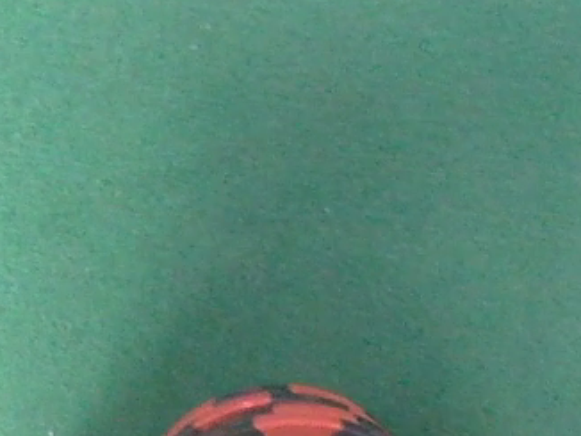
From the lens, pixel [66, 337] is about 91 mm away.
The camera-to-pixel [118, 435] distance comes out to 92 mm.
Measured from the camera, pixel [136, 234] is 90 mm away.
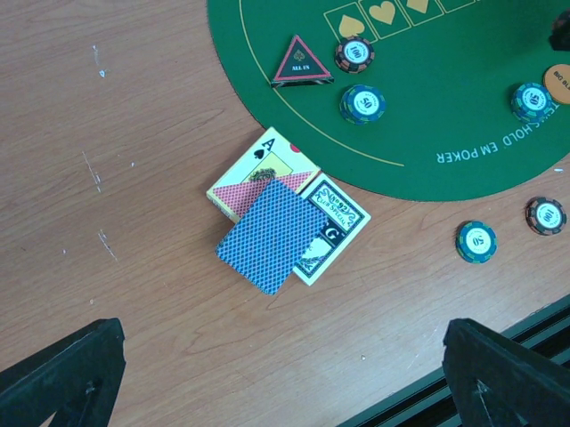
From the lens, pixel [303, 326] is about 328 mm away.
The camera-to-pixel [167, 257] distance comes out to 332 mm.
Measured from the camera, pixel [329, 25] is 391 mm away.
